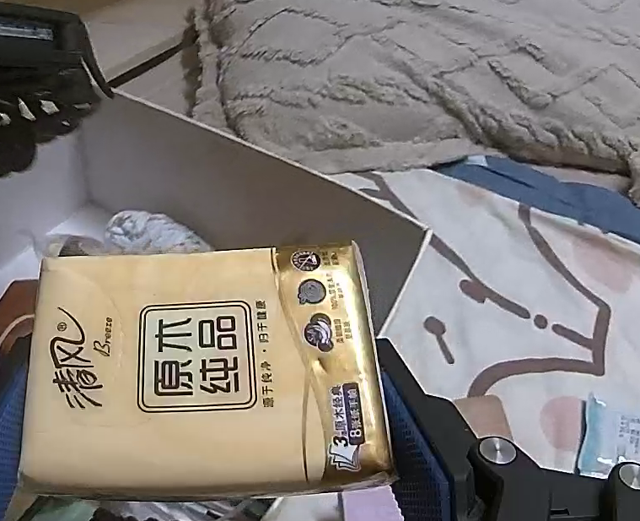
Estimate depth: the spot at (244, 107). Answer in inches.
Approximately 18.0 in

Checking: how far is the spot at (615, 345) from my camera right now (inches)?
Approximately 14.2 in

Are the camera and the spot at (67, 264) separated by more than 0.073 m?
Yes

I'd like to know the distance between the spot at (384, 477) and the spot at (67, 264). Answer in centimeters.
Approximately 7.7 cm

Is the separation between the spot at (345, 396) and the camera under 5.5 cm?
No

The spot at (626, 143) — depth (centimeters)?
Approximately 53.1 cm

